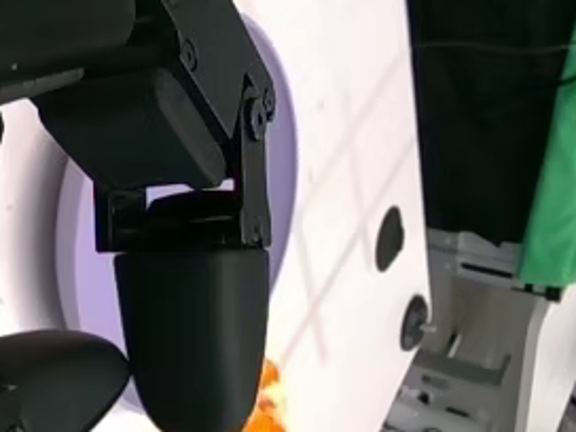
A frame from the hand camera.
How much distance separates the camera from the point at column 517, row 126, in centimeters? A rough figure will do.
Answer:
101 cm from the camera.
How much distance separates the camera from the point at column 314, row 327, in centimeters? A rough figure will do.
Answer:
64 cm from the camera.
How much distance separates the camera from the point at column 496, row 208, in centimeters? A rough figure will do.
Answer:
109 cm from the camera.
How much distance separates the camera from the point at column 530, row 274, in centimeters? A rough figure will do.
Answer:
111 cm from the camera.
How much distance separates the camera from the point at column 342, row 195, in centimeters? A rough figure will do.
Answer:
63 cm from the camera.
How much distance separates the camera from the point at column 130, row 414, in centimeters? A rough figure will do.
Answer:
43 cm from the camera.
